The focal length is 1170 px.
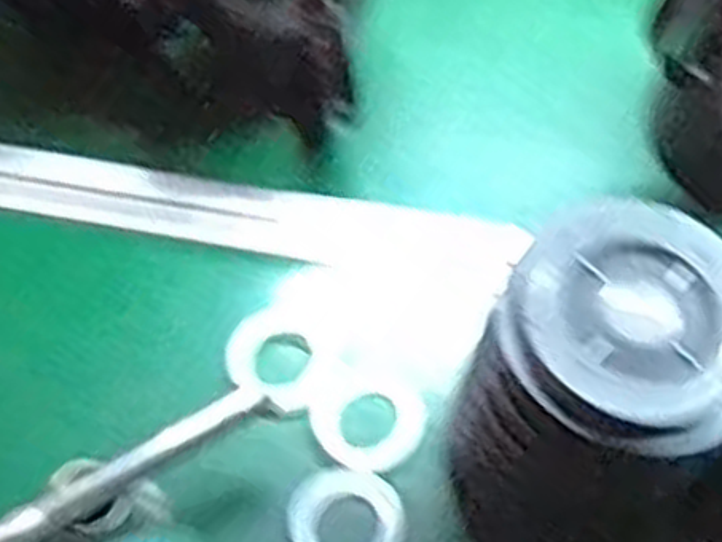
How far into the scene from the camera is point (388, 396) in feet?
2.164

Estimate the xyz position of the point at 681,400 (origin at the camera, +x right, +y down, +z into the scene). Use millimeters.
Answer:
(139, 56, 495)

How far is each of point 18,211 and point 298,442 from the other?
0.241 m

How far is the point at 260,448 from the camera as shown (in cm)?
63.9

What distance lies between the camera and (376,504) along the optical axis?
0.626 metres

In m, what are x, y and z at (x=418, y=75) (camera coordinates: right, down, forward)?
(0.041, -0.134, 0.830)

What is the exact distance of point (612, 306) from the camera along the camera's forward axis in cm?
51.0

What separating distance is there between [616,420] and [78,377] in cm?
40.3

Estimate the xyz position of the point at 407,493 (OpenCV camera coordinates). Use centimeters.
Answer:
(2.6, 12.2, 62.7)

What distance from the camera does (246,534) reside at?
0.621m

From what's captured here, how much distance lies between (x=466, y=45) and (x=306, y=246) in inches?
7.71

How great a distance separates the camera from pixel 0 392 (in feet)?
2.494

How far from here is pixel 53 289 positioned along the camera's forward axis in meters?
0.754

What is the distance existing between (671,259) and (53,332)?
0.415 metres

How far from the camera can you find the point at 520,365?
0.505 m

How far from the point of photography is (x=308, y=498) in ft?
2.059
